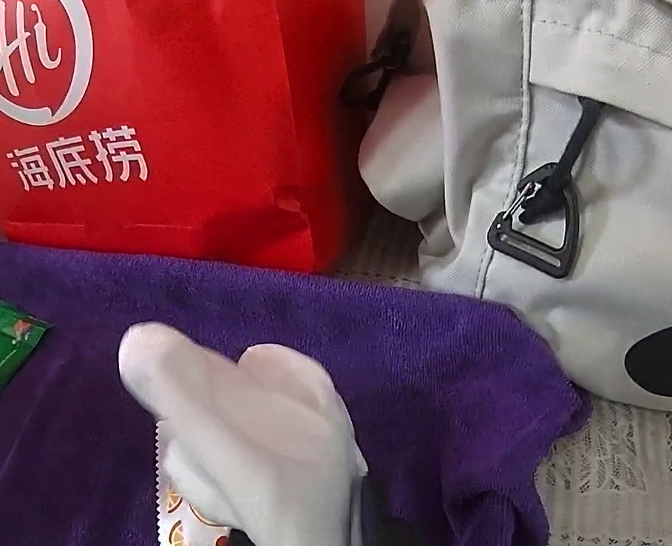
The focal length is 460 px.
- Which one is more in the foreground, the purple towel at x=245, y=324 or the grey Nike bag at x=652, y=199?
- the grey Nike bag
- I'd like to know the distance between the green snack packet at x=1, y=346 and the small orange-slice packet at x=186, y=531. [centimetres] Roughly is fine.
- 17 centimetres
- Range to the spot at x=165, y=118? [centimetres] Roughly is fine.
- 16 centimetres
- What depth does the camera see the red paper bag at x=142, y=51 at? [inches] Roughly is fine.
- 6 inches
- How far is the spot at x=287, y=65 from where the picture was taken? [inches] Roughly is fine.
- 6 inches
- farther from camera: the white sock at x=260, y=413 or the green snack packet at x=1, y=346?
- the green snack packet
